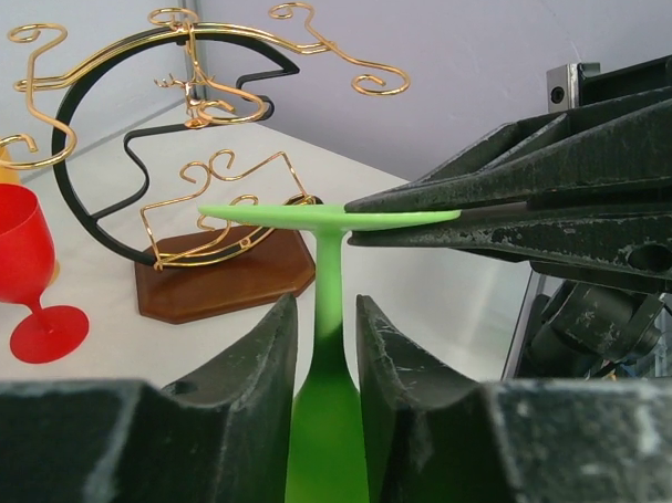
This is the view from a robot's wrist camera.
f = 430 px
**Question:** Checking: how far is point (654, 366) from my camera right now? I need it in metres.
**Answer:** 0.504 m

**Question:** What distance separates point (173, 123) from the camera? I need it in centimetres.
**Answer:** 80.0 cm

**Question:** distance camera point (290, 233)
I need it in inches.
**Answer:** 23.4 in

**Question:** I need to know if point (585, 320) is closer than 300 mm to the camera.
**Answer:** no

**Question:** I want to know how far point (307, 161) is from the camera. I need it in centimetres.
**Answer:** 74.8 cm

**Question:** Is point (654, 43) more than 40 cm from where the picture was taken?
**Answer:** yes

